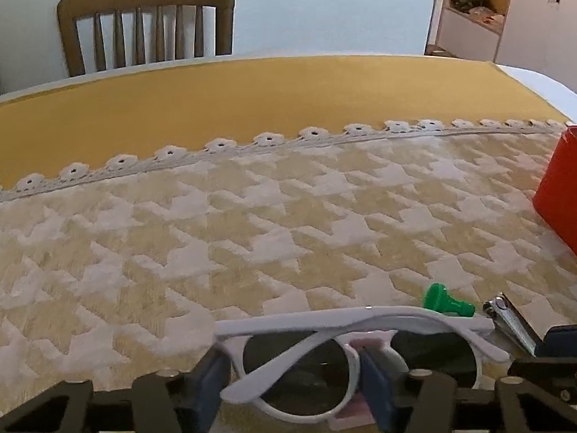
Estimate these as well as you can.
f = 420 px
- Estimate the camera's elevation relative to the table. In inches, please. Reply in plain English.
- It's 6 inches up.
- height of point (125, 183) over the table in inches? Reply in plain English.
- It's 0 inches up.
